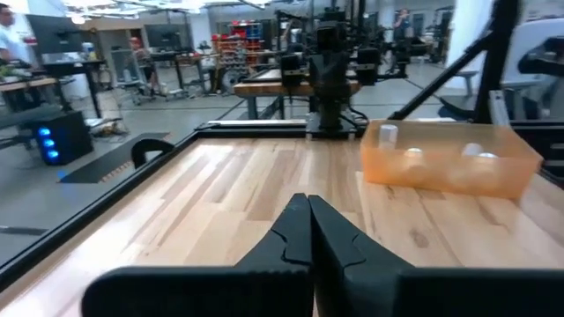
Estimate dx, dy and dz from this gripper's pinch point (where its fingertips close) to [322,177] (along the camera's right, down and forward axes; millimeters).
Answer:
(61, 12, 422)

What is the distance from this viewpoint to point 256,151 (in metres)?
0.68

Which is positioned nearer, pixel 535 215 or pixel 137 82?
pixel 535 215

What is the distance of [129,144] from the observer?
348.7 cm

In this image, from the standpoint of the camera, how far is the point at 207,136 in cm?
79.3

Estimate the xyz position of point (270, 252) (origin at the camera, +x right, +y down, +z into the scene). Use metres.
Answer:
(-0.003, 0.021, 0.064)

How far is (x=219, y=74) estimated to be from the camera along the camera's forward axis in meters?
5.20

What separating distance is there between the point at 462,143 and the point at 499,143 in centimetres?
6.1

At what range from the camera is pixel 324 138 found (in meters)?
0.73

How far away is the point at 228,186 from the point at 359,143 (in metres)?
0.34

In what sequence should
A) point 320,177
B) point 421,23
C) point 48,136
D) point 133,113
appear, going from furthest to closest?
point 133,113 → point 421,23 → point 48,136 → point 320,177

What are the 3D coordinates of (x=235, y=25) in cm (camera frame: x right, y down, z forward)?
(-79.5, -222.8, 468.5)

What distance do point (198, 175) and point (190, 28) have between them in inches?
196.85

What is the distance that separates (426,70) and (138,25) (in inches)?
181.30

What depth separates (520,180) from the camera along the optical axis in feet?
1.35

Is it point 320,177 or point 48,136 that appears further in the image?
point 48,136

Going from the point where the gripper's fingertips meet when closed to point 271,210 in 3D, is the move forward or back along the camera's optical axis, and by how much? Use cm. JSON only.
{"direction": "forward", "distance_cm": 33.2}

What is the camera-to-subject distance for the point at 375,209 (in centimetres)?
42.6

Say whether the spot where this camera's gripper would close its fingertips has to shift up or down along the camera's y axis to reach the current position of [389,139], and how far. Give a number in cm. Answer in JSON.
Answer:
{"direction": "up", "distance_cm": 6.3}

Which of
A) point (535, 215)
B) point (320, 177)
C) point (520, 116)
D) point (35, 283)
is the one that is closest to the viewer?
point (35, 283)

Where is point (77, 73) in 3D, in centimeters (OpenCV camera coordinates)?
(-264.9, -112.6, 363.1)

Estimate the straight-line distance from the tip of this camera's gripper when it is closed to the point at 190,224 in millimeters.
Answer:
349

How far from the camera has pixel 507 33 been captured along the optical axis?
59.4 centimetres

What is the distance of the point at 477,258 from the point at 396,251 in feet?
0.29

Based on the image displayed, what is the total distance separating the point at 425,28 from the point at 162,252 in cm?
452.6

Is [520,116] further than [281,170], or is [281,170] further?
[520,116]

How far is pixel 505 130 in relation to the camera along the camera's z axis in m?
0.52
